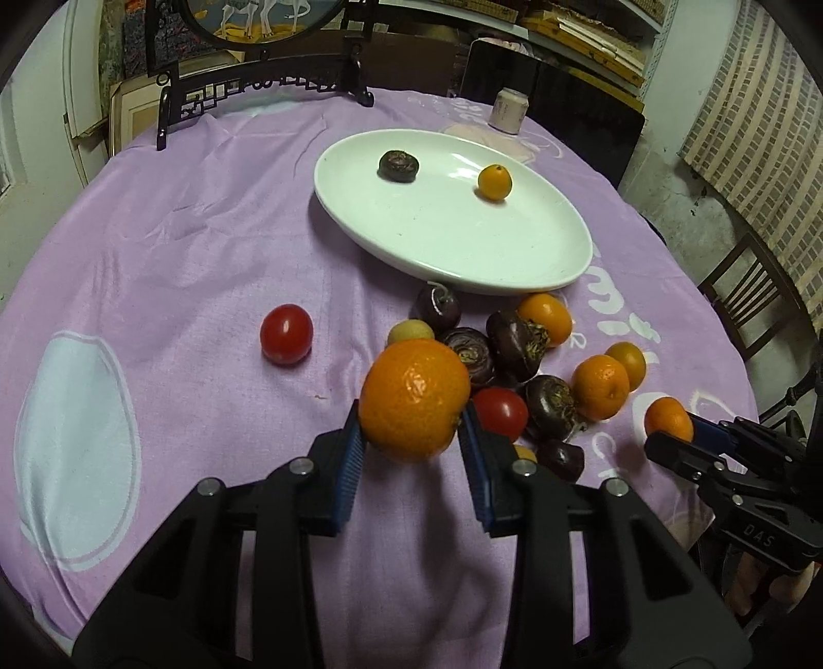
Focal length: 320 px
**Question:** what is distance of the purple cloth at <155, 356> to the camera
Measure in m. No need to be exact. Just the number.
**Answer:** 0.14

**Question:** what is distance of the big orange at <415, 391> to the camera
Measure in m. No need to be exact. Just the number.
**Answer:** 0.10

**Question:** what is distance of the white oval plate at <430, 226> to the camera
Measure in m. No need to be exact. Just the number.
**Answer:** 0.25

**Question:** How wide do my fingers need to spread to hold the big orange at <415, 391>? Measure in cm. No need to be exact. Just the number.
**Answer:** 4

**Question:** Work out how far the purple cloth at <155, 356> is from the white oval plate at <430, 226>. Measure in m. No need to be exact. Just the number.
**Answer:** 0.22

